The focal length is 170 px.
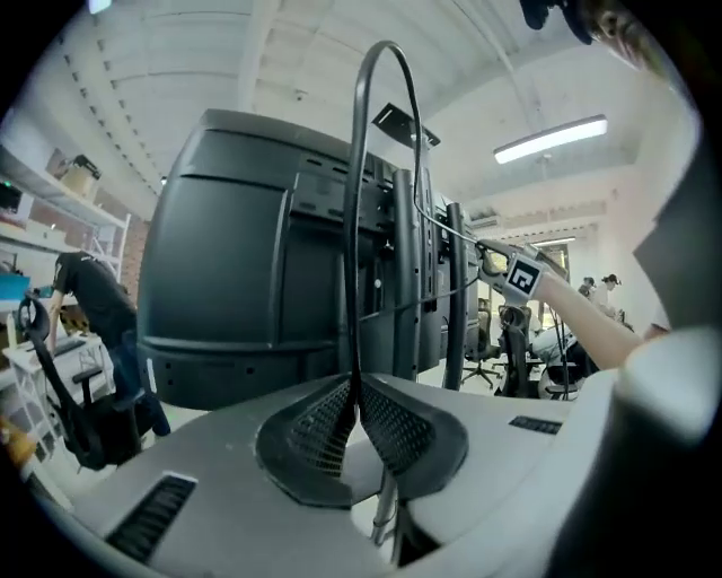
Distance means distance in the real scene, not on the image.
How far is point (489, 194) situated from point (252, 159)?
354.7 centimetres

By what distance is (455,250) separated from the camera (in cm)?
43.4

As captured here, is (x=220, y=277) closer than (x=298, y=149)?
Yes

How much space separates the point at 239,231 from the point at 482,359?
2.759 m

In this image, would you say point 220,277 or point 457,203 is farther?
point 457,203

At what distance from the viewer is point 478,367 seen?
210.7 centimetres

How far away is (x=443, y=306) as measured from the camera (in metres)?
0.565

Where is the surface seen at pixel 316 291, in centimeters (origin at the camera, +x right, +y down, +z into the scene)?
(-8.9, 1.3, 34.9)

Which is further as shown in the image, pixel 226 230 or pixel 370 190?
pixel 370 190

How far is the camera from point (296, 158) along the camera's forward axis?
0.342 m

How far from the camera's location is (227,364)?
9.20 inches

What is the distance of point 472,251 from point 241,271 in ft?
2.335

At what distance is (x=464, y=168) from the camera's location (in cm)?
206.6

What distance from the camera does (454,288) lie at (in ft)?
1.423

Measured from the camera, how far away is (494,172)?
1.977 m

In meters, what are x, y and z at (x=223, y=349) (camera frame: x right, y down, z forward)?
(-0.239, 0.114, 0.245)

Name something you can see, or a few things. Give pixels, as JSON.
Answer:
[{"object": "cable", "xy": [355, 226]}]

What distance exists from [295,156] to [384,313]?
17.19 inches
